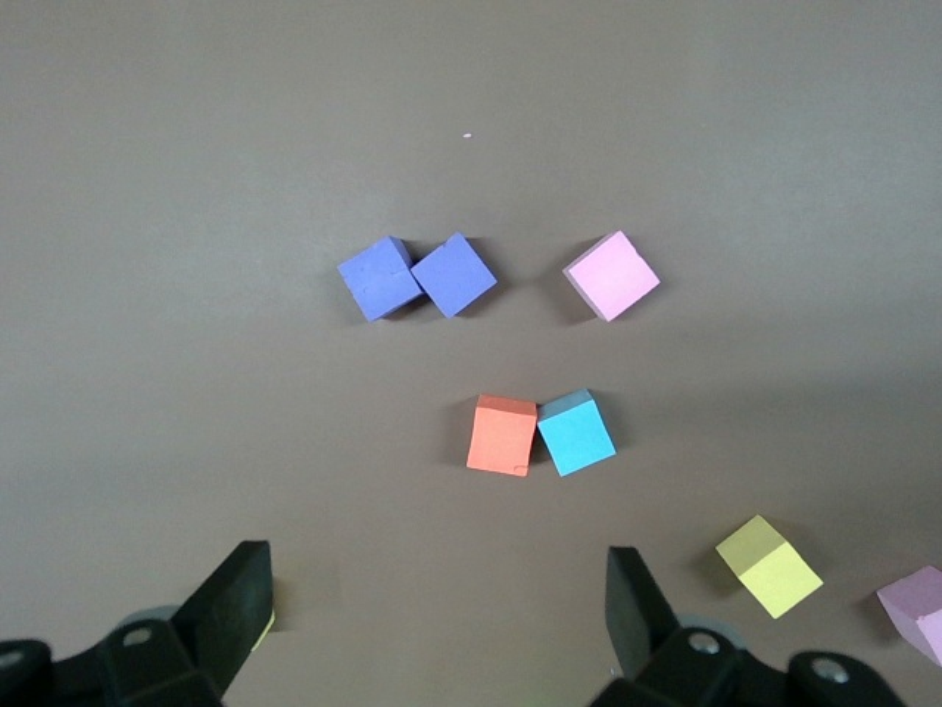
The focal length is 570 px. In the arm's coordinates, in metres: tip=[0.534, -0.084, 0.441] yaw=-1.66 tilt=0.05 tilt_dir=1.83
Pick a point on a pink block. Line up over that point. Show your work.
Pink block: at (610, 273)
Spot straight below the gripper: (487, 373)
Gap right in the image ≈ 0.118 m
Gap up in the image ≈ 0.101 m
Image right, in the arm's axes = (cos(yaw), sin(yaw)) = (cos(-1.66), sin(-1.66)) = (-0.089, -0.996)
Image up, in the arm's axes = (-sin(yaw), cos(yaw)) = (0.996, -0.089)
Move = gap right × image right + gap up × image up = 0.118 × (-0.089, -0.996) + 0.101 × (0.996, -0.089) = (0.090, -0.127) m
Goal = tip + move = (0.534, -0.084) + (0.090, -0.127) = (0.624, -0.211) m
Length of the move = √(0.090² + (-0.127)²) = 0.156 m
Lined up before the move (within 0.02 m)? 0.156 ≥ 0.02, so no
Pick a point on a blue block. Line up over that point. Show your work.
Blue block: at (570, 423)
Spot straight below the gripper: (487, 373)
Gap right in the image ≈ 0.081 m
Gap up in the image ≈ -0.042 m
Image right, in the arm's axes = (cos(yaw), sin(yaw)) = (cos(-1.66), sin(-1.66)) = (-0.089, -0.996)
Image up, in the arm's axes = (-sin(yaw), cos(yaw)) = (0.996, -0.089)
Move = gap right × image right + gap up × image up = 0.081 × (-0.089, -0.996) + (-0.042) × (0.996, -0.089) = (-0.049, -0.077) m
Goal = tip + move = (0.534, -0.084) + (-0.049, -0.077) = (0.485, -0.161) m
Length of the move = √((-0.049)² + (-0.077)²) = 0.091 m
Lined up before the move (within 0.02 m)? 0.091 ≥ 0.02, so no
